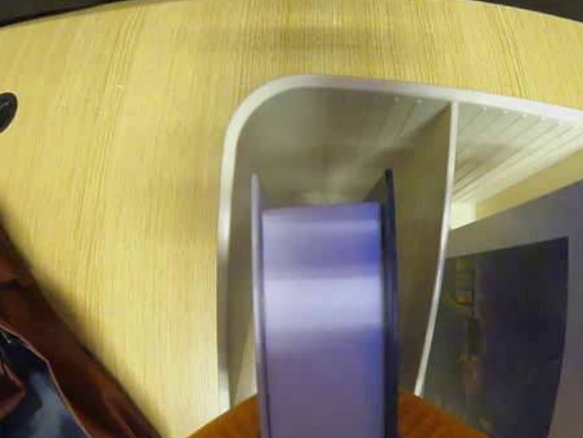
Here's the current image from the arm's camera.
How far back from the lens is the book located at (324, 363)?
About 4.3 in.

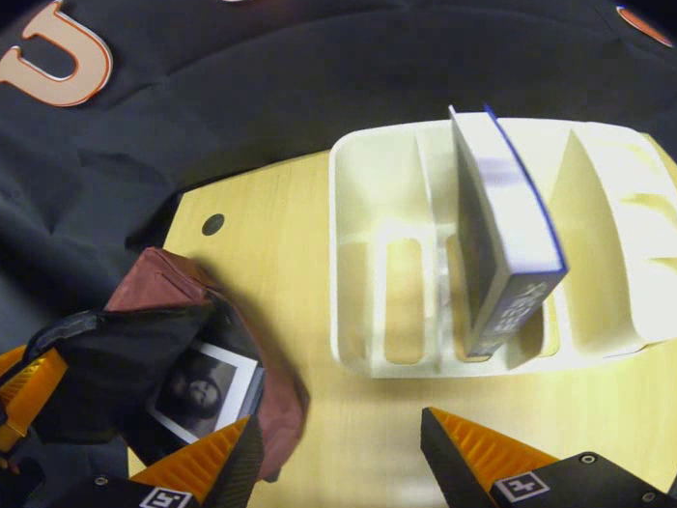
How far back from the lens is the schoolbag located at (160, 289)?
About 15.5 in.

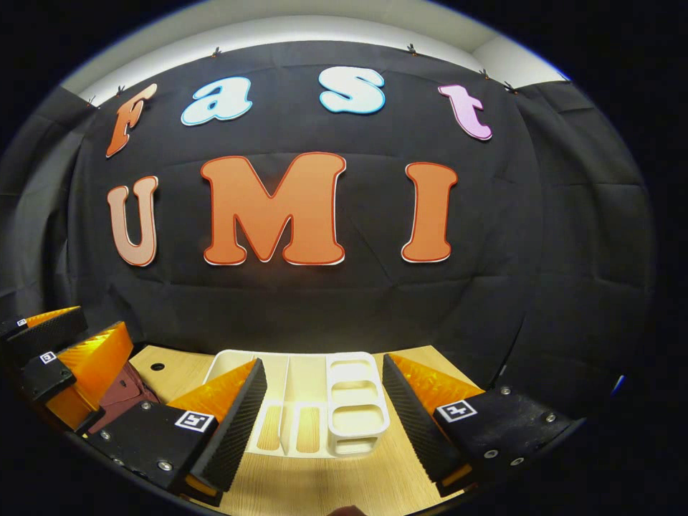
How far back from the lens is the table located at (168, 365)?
About 21.0 in.

